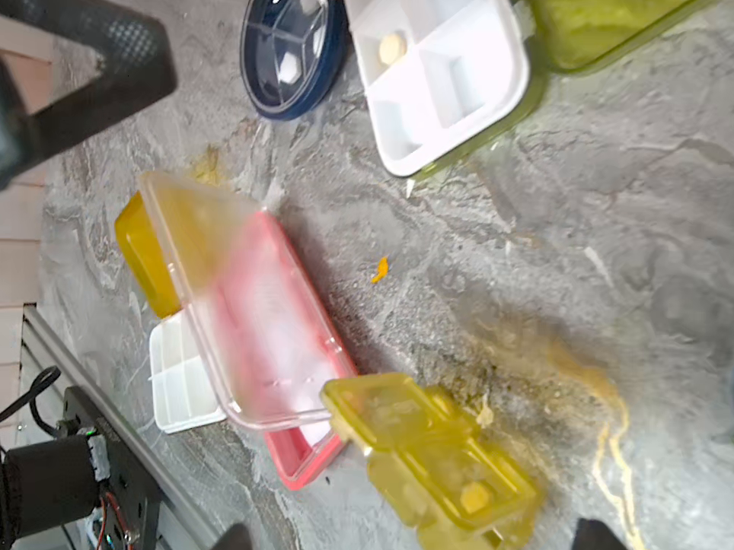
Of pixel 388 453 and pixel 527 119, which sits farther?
pixel 527 119

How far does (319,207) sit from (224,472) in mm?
169

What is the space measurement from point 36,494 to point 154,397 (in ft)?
0.449

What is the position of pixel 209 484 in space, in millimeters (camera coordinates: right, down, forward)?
(-97, 122, 336)

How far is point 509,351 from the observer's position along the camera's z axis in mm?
176

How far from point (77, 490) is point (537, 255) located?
0.405 metres

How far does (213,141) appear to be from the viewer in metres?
0.330

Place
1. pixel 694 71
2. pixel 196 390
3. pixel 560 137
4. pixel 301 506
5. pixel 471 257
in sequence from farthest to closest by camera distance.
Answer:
pixel 196 390 → pixel 301 506 → pixel 471 257 → pixel 560 137 → pixel 694 71

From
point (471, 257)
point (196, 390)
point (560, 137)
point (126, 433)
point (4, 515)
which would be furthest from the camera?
point (126, 433)

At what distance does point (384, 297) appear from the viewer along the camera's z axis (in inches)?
8.74

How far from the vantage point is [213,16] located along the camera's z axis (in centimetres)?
32.9

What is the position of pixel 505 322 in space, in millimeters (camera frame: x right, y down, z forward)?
(50, 16, 177)

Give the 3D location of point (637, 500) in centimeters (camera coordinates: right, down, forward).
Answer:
(8.0, 6.2, 14.5)

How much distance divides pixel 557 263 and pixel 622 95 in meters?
0.052

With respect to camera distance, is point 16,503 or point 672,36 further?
point 16,503

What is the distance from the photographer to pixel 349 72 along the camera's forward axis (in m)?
0.237

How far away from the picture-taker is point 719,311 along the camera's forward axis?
0.422 ft

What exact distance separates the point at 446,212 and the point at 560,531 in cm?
11.1

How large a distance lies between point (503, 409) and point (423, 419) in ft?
0.117

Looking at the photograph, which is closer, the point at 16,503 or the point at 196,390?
the point at 196,390

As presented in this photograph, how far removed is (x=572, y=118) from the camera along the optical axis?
15.8cm

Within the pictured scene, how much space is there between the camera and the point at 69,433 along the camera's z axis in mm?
493

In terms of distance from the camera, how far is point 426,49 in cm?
17.7
